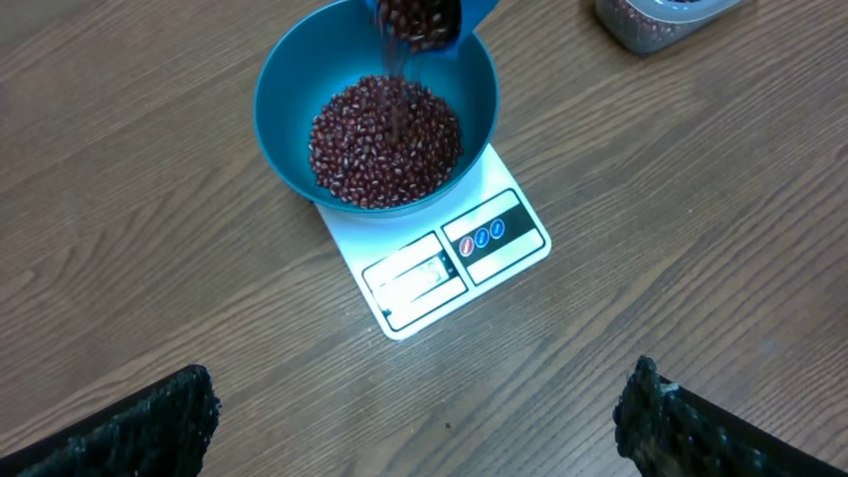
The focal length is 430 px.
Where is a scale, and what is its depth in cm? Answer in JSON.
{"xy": [428, 257], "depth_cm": 34.2}
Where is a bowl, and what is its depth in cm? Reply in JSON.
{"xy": [327, 52], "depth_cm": 33.3}
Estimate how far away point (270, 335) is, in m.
0.350
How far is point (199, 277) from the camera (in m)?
0.366
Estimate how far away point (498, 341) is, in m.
0.340
